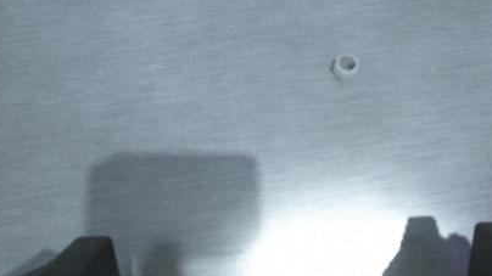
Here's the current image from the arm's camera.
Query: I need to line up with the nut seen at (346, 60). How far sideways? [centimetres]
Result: Roughly 2.3 cm right.
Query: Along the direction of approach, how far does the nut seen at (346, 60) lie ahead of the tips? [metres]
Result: Estimated 0.062 m.
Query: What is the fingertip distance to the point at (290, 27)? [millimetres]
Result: Close to 101 mm.
